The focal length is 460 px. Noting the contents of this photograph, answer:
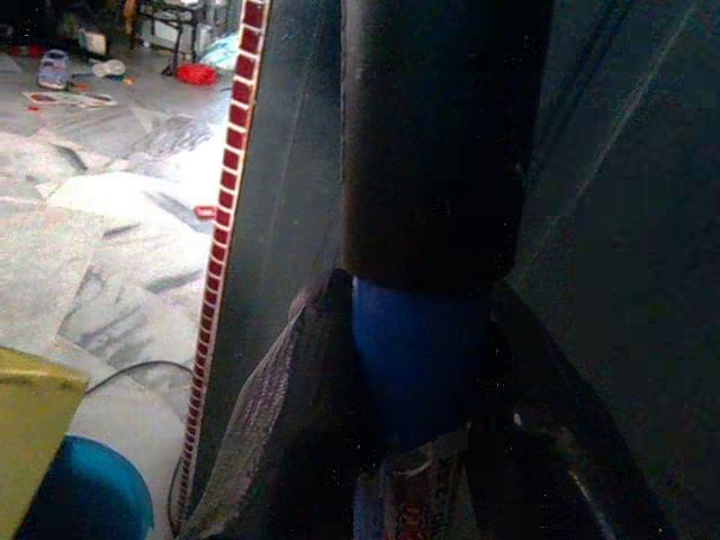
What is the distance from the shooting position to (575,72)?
242mm

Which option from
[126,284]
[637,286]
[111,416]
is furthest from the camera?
[126,284]

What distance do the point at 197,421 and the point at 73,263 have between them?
81.2 centimetres

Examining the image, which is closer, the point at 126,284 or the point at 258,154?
the point at 258,154

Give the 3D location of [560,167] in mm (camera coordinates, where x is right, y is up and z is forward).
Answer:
(113, 56, 260)

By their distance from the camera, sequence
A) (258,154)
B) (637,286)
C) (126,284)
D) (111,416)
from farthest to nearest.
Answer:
(126,284), (111,416), (258,154), (637,286)

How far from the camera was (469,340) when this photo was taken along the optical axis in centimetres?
6.4

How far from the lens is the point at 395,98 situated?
0.055 m

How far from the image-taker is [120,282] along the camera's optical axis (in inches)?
45.51

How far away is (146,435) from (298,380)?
94.9 centimetres

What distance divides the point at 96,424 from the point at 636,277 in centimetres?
93.1

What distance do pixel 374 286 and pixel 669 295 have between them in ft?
0.788

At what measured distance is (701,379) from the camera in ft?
0.782

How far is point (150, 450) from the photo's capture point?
0.843m

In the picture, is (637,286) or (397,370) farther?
(637,286)

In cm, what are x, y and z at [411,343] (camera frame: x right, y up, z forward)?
(0.7, -1.1, 6.2)

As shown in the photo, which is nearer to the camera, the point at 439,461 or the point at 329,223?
the point at 439,461

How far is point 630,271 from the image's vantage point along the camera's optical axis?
249 mm

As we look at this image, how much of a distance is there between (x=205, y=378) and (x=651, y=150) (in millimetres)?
479

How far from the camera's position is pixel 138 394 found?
0.927 m

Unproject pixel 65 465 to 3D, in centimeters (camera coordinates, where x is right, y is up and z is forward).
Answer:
(-38.1, -25.7, 58.8)

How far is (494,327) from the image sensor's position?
0.233 feet

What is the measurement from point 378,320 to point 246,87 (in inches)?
12.55
